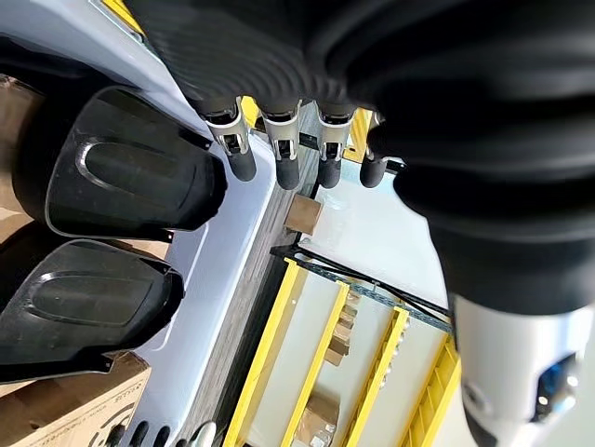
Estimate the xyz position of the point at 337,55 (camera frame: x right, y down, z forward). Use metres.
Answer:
(0.007, -0.039, 0.062)

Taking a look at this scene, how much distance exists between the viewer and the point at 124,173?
303 millimetres

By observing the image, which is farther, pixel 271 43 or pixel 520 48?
pixel 271 43

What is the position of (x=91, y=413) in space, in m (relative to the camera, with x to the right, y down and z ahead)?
(-0.256, 0.208, 0.352)

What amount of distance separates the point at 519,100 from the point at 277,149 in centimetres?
12.9

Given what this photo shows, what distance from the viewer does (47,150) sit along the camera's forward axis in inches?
8.41

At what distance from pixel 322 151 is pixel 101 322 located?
1.171ft

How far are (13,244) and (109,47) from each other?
17.7cm

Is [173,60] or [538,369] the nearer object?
[538,369]

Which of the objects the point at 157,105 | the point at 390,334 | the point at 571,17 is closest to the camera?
the point at 571,17

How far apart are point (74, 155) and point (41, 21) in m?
0.104

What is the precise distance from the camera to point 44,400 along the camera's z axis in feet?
1.052

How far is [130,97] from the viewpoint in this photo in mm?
268

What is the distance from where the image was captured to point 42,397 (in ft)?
1.059

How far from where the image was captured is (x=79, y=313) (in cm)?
32.3

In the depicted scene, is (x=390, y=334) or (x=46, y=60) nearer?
(x=46, y=60)

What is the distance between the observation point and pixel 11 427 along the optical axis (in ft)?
0.923

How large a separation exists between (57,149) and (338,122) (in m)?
0.209

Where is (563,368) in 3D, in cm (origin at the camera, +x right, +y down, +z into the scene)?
(4.9, 2.4, 5.5)

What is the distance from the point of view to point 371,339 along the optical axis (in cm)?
161.3

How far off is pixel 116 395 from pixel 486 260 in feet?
1.564

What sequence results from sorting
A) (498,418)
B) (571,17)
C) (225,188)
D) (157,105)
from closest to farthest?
(571,17) → (498,418) → (157,105) → (225,188)

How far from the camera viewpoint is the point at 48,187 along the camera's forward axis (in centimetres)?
21.3
